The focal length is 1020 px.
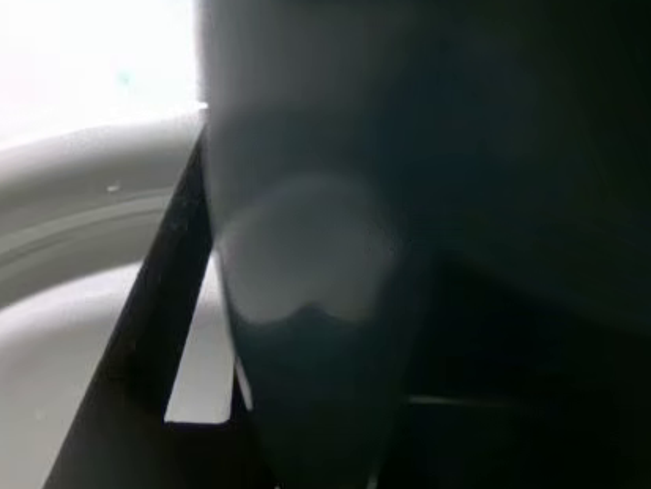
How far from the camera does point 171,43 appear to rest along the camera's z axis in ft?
0.60

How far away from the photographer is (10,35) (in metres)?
0.18

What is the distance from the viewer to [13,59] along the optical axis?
0.18 m

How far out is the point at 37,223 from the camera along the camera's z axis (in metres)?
0.20
